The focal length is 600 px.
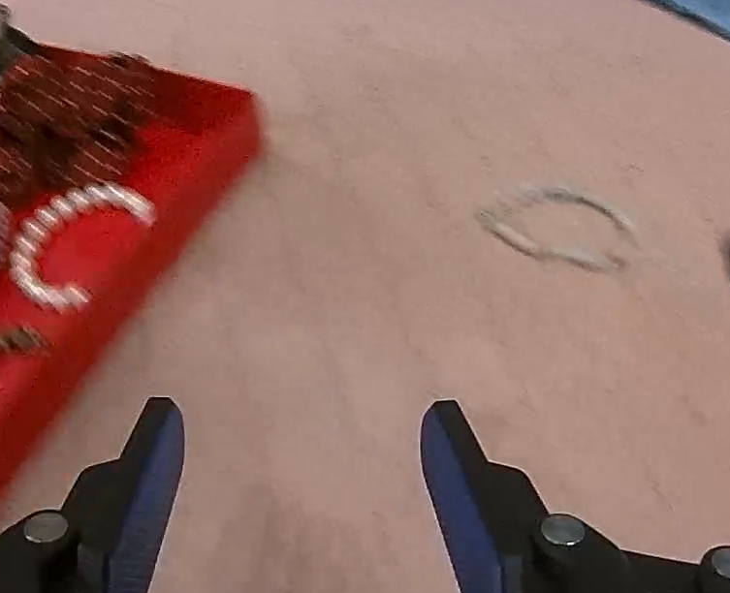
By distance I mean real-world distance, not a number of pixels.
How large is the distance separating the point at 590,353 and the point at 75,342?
0.200 metres

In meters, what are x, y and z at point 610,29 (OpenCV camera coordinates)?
(0.167, -0.172, 0.342)

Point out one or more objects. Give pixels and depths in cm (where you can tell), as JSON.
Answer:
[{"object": "red tray", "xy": [203, 169], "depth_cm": 24.0}, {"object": "thin clear bead bracelet", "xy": [557, 225]}, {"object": "pearl bracelet", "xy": [77, 243]}]

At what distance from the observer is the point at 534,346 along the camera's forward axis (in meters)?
0.231

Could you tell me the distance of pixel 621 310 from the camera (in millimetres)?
238

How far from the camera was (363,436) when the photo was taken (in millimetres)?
213

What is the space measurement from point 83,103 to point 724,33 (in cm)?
41.8

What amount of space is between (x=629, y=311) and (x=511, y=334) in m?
0.055

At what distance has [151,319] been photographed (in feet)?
0.781

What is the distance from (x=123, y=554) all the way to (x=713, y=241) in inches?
10.97

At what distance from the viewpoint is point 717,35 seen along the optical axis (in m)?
0.345

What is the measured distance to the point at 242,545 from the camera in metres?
0.190

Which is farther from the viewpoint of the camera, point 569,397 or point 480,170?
point 480,170

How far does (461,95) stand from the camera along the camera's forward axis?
0.308 meters

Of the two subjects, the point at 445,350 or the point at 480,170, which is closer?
the point at 445,350

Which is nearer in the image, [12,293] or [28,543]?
[28,543]

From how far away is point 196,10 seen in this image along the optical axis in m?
0.362

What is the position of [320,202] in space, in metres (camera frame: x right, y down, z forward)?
(-0.020, -0.043, 0.270)
